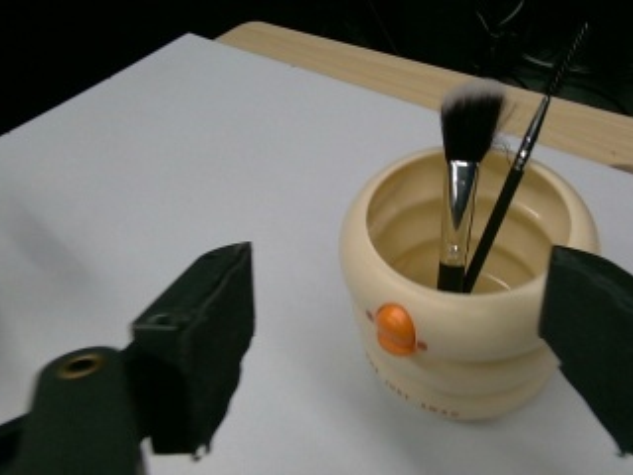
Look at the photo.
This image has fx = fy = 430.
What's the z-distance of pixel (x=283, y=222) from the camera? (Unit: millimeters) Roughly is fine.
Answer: 320 millimetres
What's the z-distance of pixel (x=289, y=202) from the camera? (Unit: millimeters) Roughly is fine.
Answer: 333 millimetres
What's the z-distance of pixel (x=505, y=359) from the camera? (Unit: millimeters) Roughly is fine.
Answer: 151 millimetres
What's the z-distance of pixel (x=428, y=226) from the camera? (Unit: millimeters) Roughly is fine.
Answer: 227 millimetres
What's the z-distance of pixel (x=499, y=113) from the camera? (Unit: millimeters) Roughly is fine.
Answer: 168 millimetres
